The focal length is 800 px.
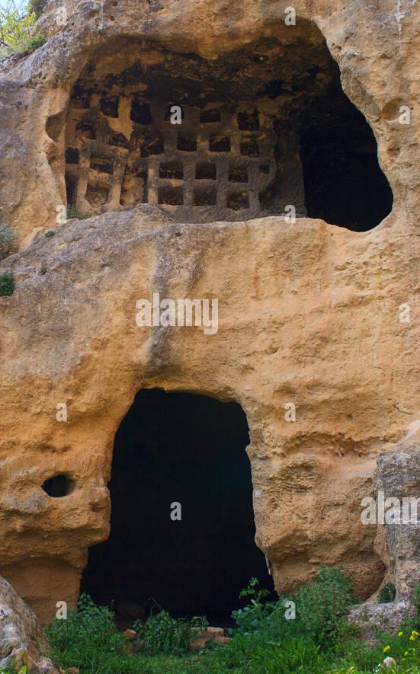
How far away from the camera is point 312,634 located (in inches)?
252

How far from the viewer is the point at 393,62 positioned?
7.74 meters

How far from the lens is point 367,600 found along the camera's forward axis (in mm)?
7012

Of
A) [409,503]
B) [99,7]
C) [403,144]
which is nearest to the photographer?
[409,503]

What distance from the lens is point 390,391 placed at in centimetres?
734

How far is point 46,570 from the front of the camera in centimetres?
813

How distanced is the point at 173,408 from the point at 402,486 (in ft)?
21.5

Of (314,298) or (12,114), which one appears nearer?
(314,298)

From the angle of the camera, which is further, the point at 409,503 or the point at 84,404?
the point at 84,404

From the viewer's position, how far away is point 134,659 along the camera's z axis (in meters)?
6.73

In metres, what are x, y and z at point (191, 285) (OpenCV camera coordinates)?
(-0.18, -0.51, 7.92)

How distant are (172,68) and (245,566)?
7315mm

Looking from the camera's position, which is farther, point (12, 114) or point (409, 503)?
point (12, 114)

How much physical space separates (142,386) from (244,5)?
4182 millimetres

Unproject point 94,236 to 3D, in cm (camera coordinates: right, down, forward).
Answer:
(-121, -105, 838)

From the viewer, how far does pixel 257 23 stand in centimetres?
861

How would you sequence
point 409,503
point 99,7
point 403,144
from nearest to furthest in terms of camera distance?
point 409,503, point 403,144, point 99,7

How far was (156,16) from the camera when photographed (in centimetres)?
891

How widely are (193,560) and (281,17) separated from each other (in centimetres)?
789

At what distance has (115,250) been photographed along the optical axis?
8146 millimetres

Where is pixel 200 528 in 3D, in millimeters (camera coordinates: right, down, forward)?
(-144, 2998, 12475)

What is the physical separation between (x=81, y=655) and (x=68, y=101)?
6269 mm

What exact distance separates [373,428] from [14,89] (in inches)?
223
